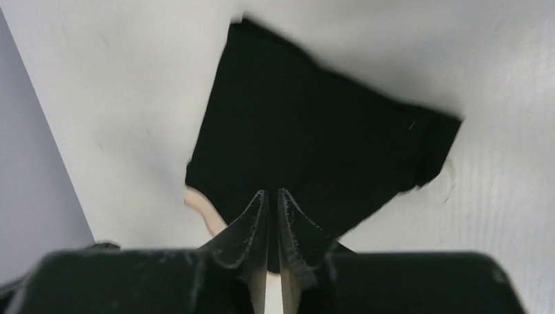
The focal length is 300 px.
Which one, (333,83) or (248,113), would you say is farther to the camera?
(248,113)

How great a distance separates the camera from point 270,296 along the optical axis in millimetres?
335

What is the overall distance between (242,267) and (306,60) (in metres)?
0.198

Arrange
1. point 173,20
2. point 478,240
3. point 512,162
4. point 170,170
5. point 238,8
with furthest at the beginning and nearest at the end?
point 170,170 → point 173,20 → point 238,8 → point 478,240 → point 512,162

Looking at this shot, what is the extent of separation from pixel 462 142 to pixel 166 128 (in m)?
0.287

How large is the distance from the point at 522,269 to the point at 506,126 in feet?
0.314

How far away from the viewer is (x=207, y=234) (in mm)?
355

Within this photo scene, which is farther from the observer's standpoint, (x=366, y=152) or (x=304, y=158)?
(x=304, y=158)

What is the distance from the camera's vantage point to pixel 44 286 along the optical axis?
0.101 feet

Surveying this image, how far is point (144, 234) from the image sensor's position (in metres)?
0.448

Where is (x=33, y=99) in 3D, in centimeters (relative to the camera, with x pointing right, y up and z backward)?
(-41.6, 9.7, -49.6)

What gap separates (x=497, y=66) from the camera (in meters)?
0.161

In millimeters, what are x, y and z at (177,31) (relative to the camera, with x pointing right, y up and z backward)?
(-95, 119, -279)

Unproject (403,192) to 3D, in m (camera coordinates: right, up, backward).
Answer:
(0.088, -0.025, -0.208)

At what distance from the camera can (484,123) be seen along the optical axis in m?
0.173

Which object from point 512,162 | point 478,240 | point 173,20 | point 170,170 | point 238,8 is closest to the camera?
point 512,162

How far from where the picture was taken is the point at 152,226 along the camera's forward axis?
1.400 ft

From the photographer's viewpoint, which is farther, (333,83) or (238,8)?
(238,8)

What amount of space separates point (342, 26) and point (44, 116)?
548 millimetres

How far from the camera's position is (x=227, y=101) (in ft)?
0.869

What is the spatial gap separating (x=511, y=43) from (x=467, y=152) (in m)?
0.063

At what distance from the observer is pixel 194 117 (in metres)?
0.306

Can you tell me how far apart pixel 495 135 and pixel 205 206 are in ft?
0.896
